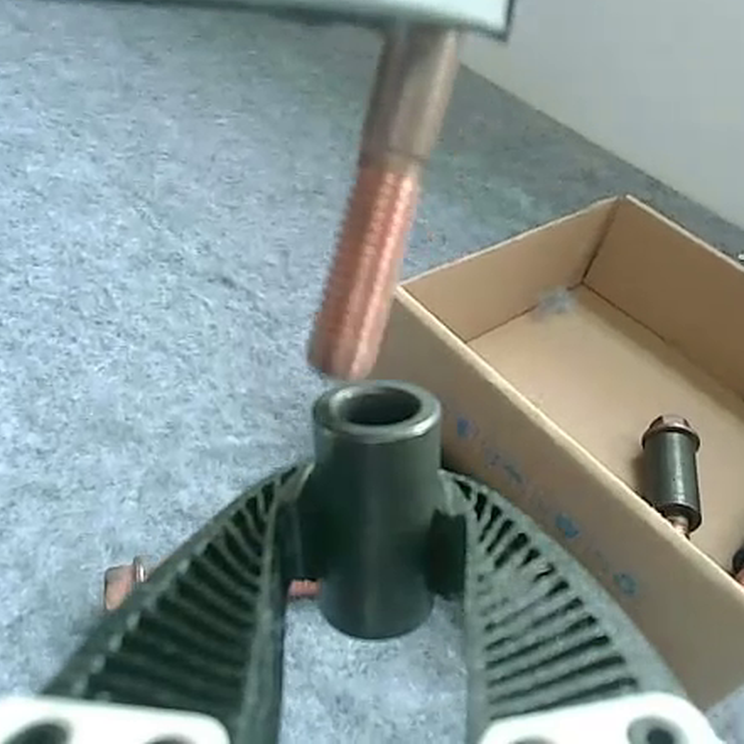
What's the depth to the sleeve at (373, 510), in inches?
~4.0 inches

What's the depth to the bolt at (378, 221), in inches?
~3.6 inches

how long the sleeve at (373, 510) in real life
(in inches)
~1.5 inches

